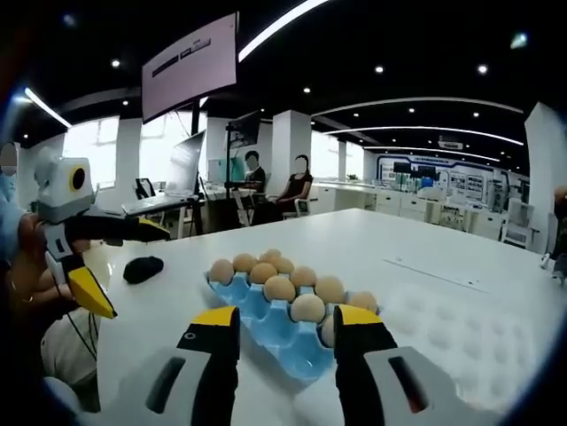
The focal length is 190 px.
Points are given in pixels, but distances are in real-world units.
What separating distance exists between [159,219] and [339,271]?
7.448 ft

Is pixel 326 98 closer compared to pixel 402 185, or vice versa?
pixel 326 98

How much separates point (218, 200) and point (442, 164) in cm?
683.0

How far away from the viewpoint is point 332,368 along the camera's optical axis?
12.1 centimetres

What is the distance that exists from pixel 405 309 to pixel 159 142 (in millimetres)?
5027

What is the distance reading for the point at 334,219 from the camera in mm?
812

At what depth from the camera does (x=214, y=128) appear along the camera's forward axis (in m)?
4.249

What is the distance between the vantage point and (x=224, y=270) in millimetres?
270

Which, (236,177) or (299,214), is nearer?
(236,177)

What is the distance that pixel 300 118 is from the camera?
4294 mm

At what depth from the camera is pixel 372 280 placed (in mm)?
327

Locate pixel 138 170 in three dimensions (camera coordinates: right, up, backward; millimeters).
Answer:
(-3512, 1171, -3291)

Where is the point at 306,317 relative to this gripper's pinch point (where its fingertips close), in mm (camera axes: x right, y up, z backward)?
(11, -51, -56)

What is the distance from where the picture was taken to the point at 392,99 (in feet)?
9.426

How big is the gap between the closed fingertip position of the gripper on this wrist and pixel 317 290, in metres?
0.115

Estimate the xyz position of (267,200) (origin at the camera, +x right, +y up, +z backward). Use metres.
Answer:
(-0.280, 0.287, -2.663)

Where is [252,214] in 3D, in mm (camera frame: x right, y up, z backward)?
(-464, 80, -2545)

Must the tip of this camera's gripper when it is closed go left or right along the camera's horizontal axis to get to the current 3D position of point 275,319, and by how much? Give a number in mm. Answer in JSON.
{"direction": "left", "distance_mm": 24}

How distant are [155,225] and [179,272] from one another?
17.0cm

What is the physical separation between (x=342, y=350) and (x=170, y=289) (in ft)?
1.034

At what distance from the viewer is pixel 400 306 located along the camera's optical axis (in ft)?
0.636

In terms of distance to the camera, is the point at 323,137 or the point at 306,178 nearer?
the point at 306,178

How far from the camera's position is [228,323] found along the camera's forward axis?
0.081 meters

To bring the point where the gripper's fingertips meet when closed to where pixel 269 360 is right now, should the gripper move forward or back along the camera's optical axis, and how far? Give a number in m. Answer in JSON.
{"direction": "forward", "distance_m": 0.033}

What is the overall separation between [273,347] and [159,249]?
444 mm

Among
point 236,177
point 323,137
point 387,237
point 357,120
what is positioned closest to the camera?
point 387,237

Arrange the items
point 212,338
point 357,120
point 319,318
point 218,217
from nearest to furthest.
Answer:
point 212,338 → point 319,318 → point 218,217 → point 357,120
